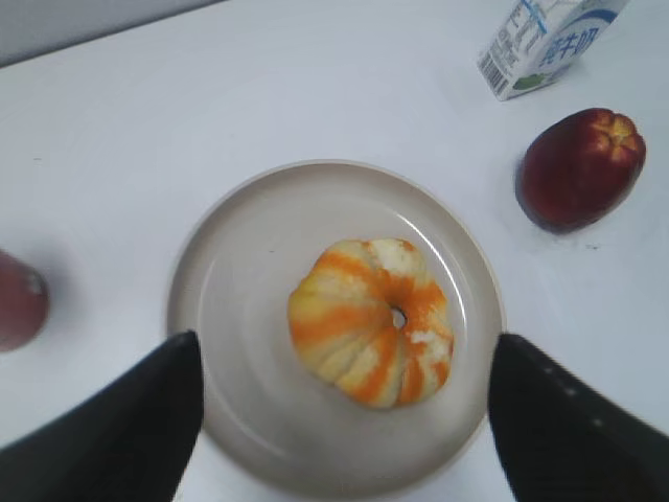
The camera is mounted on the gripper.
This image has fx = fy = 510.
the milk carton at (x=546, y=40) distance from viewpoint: 15 inches.
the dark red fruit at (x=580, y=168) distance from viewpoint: 14 inches.
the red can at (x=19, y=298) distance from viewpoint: 12 inches.
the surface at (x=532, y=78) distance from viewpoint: 17 inches.
